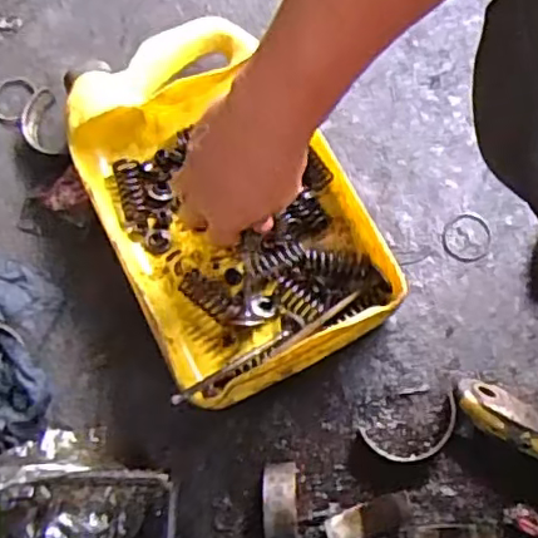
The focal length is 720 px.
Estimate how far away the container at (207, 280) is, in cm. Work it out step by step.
Edge pixels: (143, 40), (307, 368)
Real size ~ 28.5 cm
Size in the image = sqrt((307 - 143)**2 + (368 - 40)**2) = 367 px
Depth = focal length * real size / size in the image = 720 * 28.5 / 367 = 55.9 cm
